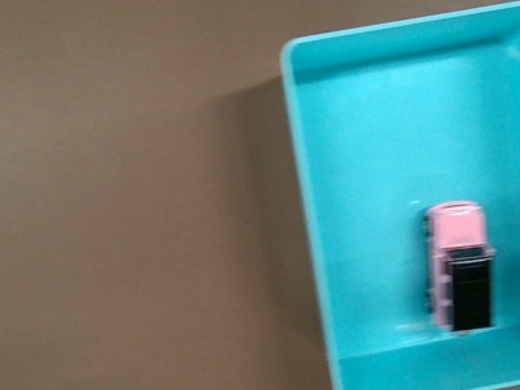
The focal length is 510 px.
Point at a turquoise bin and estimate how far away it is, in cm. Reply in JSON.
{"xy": [422, 112], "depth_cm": 49.9}
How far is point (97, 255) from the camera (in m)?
0.505
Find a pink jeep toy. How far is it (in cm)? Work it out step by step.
Position in the image: (460, 256)
Edge pixels: (458, 201), (463, 330)
Apparent size = sqrt((463 - 458)^2 + (330 - 201)^2) = 129 px
Physical size: about 12.6 cm
Depth = focal length * physical size / apparent size = 510 * 12.6 / 129 = 49.8 cm
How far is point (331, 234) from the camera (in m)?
0.514
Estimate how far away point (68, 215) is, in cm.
49.8
